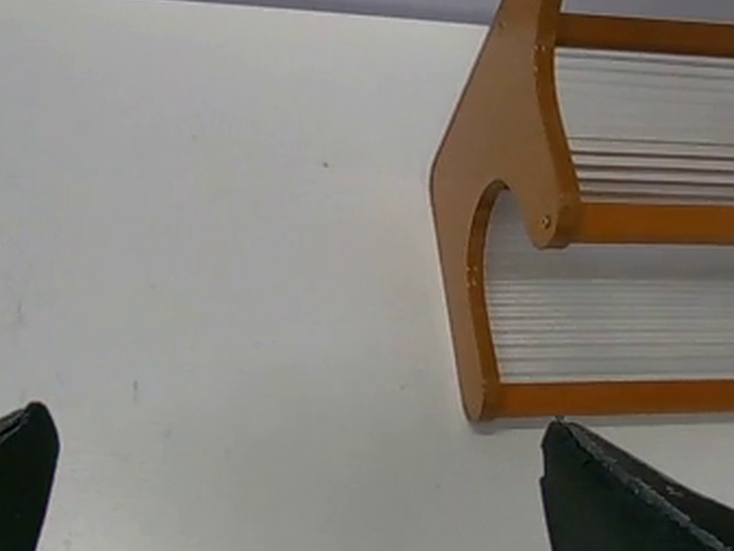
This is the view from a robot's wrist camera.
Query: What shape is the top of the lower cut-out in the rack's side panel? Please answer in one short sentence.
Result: It is rounded, like an arch.
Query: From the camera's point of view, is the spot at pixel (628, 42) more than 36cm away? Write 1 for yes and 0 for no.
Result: 1
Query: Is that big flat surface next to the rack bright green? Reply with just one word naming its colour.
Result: White
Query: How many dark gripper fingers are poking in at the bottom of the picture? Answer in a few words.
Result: Two gripper fingers
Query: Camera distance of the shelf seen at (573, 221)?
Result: 40.8cm
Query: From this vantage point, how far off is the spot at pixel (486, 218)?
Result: 52.1cm
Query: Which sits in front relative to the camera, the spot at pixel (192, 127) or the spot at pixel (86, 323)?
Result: the spot at pixel (86, 323)
